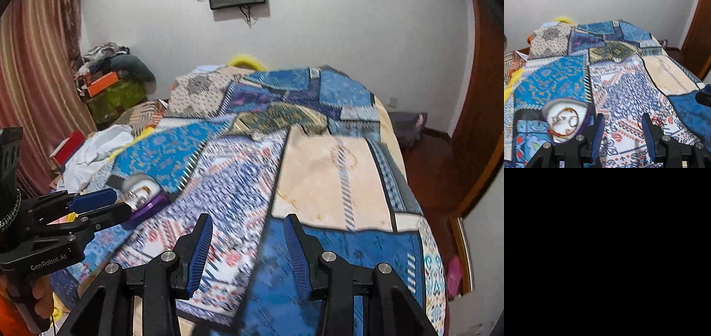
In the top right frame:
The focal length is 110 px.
Let me know whether the patterned bedcover seen at (623,83) is farther from the camera than 0.36 m. Return a boolean.
Answer:
false
The small round jewelry box seen at (563,122) is how far from the camera (m)?
Answer:
0.196 m
At what distance from the camera does the point at (537,86) appear (m)?
Answer:
0.267 m
Range to the point at (695,42) (m)?
Answer:
1.441 m
What's the extra depth of the point at (617,11) beyond the point at (614,106) (m)?
Answer:
1.067 m
What's the camera's distance to the point at (541,74) (m)?
Answer:
0.299 m
Looking at this photo, what's the depth of the point at (695,70) (m)?
Answer:
1.524 m
Checking: how far is the point at (662,148) from my camera right now (m)?
Answer:
0.064 m
